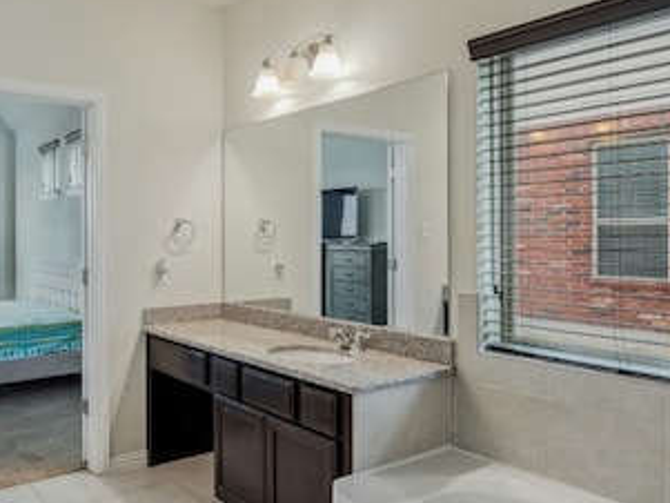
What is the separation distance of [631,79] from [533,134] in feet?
1.06

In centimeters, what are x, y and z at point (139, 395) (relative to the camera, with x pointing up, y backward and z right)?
(-80, -320, -110)

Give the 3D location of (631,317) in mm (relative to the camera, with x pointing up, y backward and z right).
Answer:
(-206, -2118, 862)

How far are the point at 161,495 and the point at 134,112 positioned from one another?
6.63ft

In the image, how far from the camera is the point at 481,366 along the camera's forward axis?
7.84 ft

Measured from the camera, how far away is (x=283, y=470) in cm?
237

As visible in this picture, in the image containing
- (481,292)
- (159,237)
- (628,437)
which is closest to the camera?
(628,437)

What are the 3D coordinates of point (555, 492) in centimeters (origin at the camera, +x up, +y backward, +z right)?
(-75, -207, 64)

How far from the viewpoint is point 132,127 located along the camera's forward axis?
316cm

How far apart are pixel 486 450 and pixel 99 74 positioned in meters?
2.52

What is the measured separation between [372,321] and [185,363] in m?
0.93

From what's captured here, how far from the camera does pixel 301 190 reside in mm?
3203

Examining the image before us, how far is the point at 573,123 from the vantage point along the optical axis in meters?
2.24

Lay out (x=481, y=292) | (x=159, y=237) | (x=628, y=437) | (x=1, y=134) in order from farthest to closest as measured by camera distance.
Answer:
(x=1, y=134)
(x=159, y=237)
(x=481, y=292)
(x=628, y=437)

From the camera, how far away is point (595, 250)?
2190 mm

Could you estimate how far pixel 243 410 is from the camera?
8.33ft

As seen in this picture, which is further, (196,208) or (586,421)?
(196,208)

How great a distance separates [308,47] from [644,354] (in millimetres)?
1835

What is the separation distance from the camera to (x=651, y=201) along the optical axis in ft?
6.80

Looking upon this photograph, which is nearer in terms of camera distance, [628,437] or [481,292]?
[628,437]

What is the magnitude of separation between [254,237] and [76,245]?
221 centimetres

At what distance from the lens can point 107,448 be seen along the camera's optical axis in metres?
3.05

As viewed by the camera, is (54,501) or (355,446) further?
(54,501)
